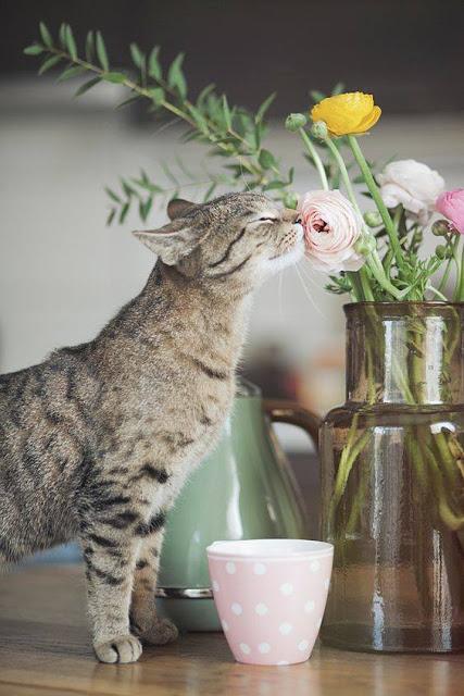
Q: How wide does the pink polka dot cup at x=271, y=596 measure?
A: The real-world width of the pink polka dot cup at x=271, y=596 is close to 3.4 in.
